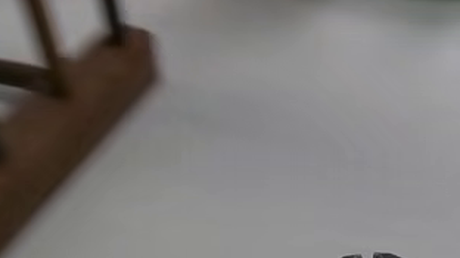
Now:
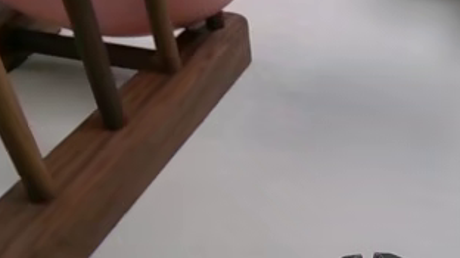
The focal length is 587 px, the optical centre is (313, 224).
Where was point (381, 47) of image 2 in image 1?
[309, 66]
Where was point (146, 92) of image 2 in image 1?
[34, 118]
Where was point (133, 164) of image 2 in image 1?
[13, 201]
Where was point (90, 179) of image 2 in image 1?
out of view
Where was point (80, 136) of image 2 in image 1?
out of view
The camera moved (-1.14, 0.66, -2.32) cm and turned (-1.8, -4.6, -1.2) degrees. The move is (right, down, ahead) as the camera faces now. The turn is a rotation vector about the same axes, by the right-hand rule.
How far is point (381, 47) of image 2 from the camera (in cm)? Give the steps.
In image 1: (309, 66)
Lens distortion: small
Without the rotation = (309, 66) rotated by (1.8, 4.6, 1.2) degrees = (360, 46)
Disparity in x = 360 - 381 = -21 px
Pixels from centre = 360 - 313 = 47 px
Depth = (focal length · move right - pixels from centre · move ahead) / disparity = (587 · (-1.14) - 47 · (-2.32)) / (-21) = (-669.18 - (-109.04)) / (-21) = -560.14 / (-21) = 26.7 cm
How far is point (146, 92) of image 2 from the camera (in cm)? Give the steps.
In image 1: (34, 118)
Lens distortion: small
Without the rotation = (34, 118) rotated by (1.8, 4.6, 1.2) degrees = (91, 98)
Disparity in x = 91 - 146 = -55 px
Pixels from centre = 91 - 313 = -222 px
Depth = (focal length · move right - pixels from centre · move ahead) / disparity = (587 · (-1.14) - (-222) · (-2.32)) / (-55) = (-669.18 - 515.04) / (-55) = -1184.22 / (-55) = 21.5 cm
